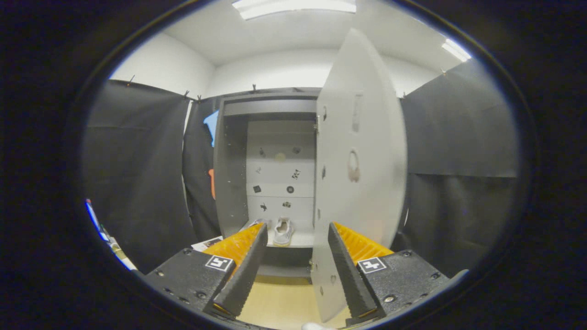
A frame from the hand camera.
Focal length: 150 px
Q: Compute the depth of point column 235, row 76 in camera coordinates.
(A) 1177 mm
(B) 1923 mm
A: A
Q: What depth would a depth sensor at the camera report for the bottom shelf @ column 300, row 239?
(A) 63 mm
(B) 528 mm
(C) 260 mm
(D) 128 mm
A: B
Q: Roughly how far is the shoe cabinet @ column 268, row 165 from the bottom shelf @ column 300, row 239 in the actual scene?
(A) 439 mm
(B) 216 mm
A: A
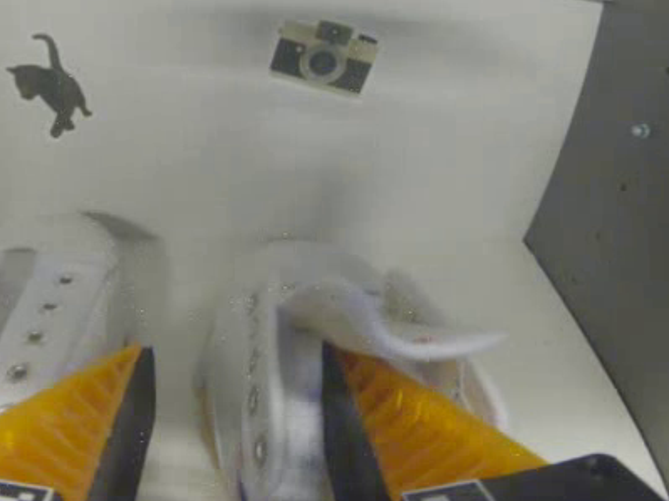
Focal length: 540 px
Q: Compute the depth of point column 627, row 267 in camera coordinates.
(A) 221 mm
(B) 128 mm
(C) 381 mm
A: A
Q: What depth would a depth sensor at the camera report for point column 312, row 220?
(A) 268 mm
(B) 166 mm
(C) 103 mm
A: A
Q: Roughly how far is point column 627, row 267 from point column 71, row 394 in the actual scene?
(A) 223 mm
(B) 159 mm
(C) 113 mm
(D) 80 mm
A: A
